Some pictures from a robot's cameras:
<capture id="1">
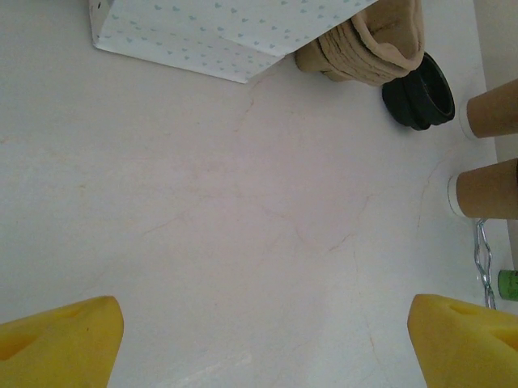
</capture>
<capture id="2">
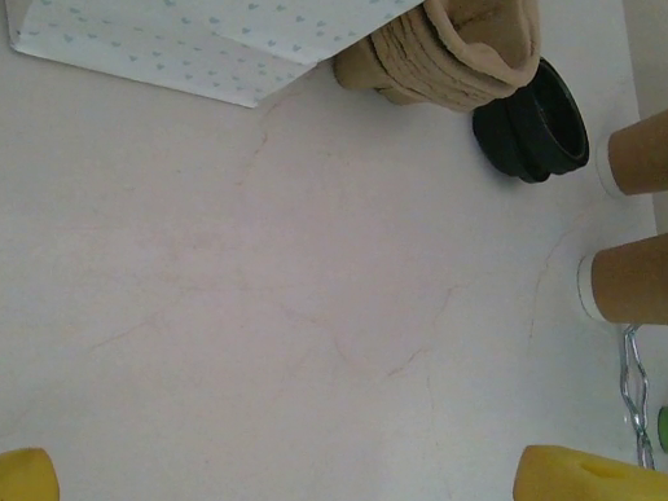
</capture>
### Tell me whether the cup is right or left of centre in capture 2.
right

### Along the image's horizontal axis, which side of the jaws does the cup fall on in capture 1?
right

